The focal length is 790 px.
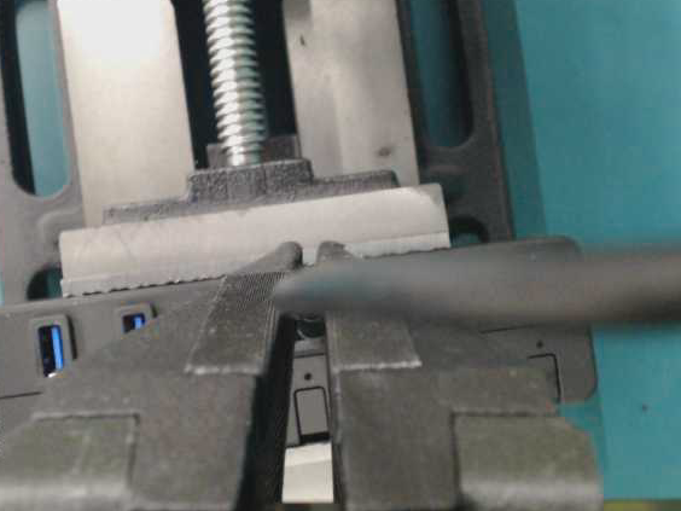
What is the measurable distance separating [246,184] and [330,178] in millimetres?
22

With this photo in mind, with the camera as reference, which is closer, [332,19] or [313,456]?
[313,456]

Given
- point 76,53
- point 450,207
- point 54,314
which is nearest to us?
point 54,314

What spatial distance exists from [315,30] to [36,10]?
0.095 metres

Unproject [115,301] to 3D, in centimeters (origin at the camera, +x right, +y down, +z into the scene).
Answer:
(-5.7, 1.2, 19.8)

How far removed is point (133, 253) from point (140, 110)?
0.160 feet

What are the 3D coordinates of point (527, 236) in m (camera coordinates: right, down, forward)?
(0.063, -0.007, 0.266)

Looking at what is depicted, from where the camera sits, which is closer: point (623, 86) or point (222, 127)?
point (222, 127)

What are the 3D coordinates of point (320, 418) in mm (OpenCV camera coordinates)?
(-5, 42, 203)

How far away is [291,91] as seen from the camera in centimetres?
25.0

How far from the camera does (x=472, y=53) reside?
0.839ft

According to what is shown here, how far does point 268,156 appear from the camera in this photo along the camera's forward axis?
228mm

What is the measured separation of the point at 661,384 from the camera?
269mm

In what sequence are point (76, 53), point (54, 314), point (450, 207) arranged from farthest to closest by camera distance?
point (450, 207) > point (76, 53) > point (54, 314)

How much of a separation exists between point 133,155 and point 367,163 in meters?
0.068

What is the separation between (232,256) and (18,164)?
0.089 metres

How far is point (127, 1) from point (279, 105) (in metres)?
0.055

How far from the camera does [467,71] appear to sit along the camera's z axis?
0.838ft

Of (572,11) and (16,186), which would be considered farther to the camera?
(572,11)

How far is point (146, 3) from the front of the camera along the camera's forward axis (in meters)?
0.226

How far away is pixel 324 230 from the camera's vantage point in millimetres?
205

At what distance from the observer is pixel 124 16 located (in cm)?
22.6

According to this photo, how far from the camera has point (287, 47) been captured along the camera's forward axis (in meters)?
0.230
